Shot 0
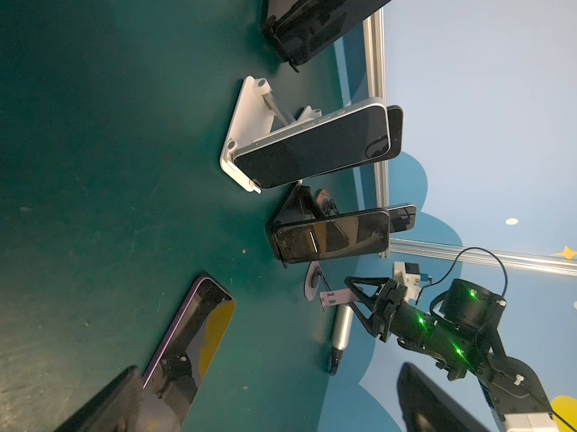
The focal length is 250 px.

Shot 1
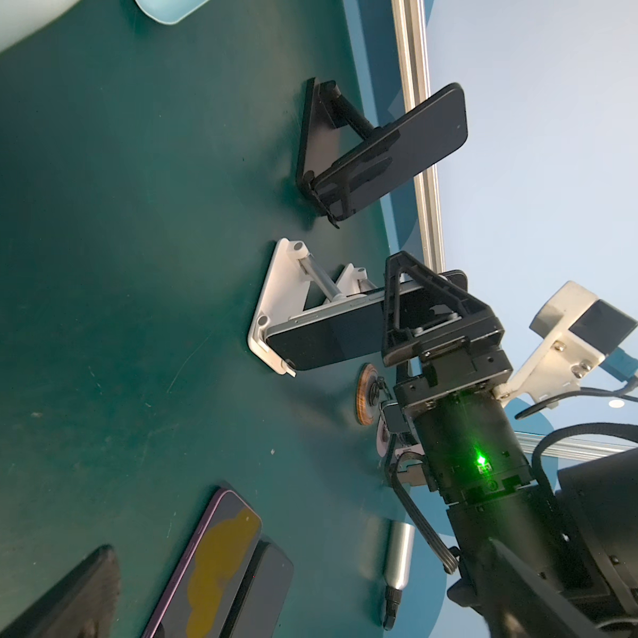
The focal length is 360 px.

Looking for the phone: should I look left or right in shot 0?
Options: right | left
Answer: left
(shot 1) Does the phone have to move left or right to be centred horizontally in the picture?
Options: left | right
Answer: right
